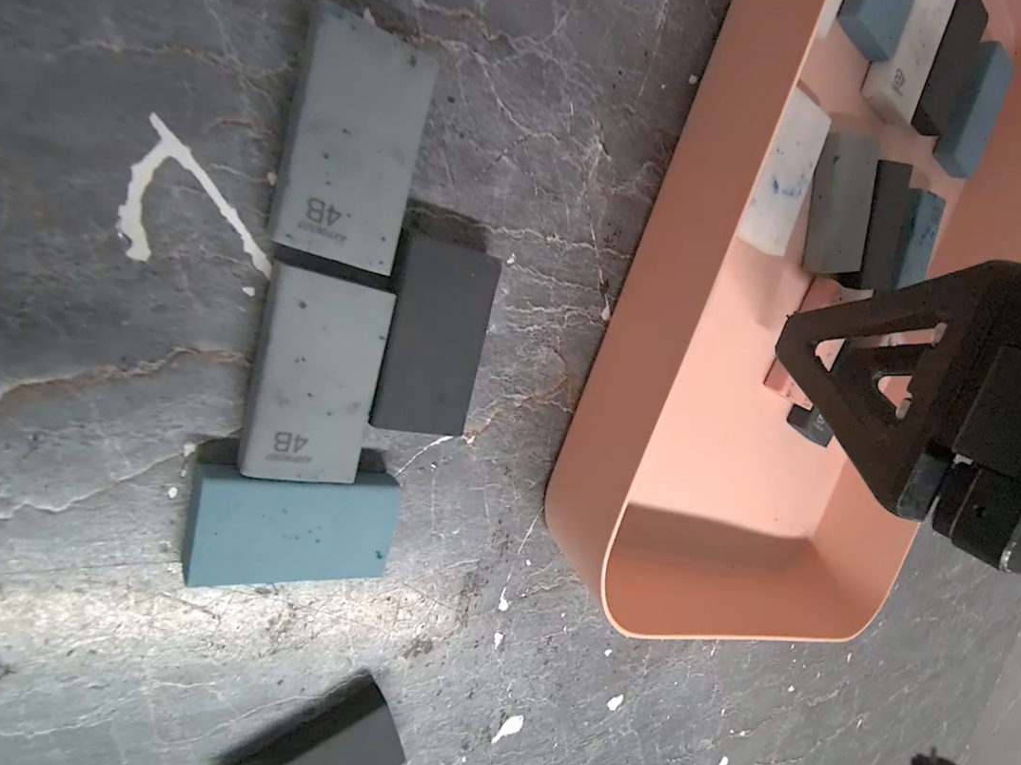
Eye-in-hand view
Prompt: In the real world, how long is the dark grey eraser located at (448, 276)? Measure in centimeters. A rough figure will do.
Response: 4

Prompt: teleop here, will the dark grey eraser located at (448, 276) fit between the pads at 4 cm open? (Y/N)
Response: Y

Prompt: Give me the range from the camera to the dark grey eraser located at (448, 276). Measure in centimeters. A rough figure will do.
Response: 15

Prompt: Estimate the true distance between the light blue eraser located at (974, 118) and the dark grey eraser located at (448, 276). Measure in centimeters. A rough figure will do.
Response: 24

